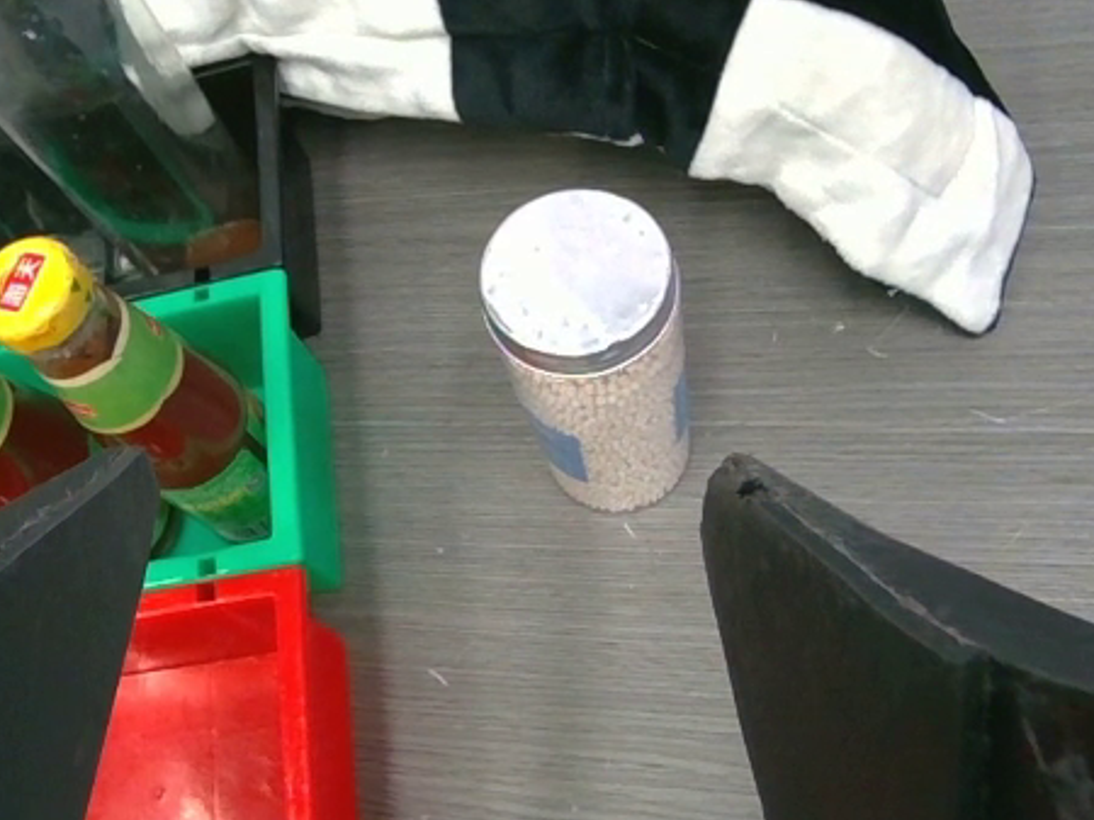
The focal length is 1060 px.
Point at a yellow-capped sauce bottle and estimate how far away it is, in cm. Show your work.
Position in the image: (139, 385)
Edge pixels: (96, 433), (180, 341)
Size in pixels = sqrt((180 - 96)**2 + (433 - 341)**2) = 125 px
Real size ~ 3.9 cm
Depth = focal length * real size / size in pixels = 1060 * 3.9 / 125 = 33.1 cm
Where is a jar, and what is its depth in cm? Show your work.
Position in the image: (577, 261)
Edge pixels: (506, 366), (681, 336)
Size in pixels = sqrt((681 - 506)**2 + (366 - 336)**2) = 178 px
Real size ~ 5.3 cm
Depth = focal length * real size / size in pixels = 1060 * 5.3 / 178 = 31.6 cm
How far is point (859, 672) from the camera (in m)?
0.10
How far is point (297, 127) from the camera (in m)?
0.55
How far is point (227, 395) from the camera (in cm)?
37.1
